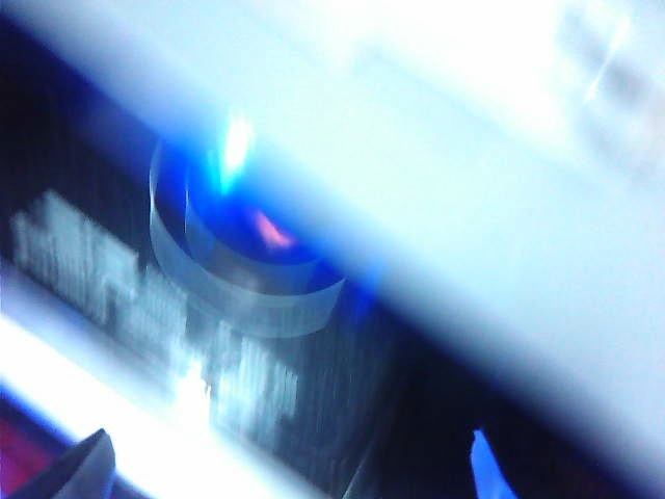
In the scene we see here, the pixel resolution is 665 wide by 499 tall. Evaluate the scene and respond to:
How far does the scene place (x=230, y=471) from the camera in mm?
279

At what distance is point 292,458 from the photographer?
0.27 metres

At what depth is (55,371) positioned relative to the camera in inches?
10.68

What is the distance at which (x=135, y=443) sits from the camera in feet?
0.90

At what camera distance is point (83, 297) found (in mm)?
268

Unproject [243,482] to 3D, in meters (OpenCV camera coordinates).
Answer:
(-0.056, 0.138, 0.280)

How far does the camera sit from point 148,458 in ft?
0.90

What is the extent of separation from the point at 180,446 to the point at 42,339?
3.92 inches

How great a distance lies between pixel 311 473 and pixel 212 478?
6.0 centimetres

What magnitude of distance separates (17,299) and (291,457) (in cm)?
17.9

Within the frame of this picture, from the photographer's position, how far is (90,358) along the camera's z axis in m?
0.27

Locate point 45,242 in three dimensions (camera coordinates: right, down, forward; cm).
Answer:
(-16.4, -0.3, 26.5)

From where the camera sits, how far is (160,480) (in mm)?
275

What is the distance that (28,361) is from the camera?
27.0cm

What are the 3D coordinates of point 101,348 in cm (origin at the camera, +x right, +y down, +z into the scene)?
(-13.6, 5.8, 27.3)
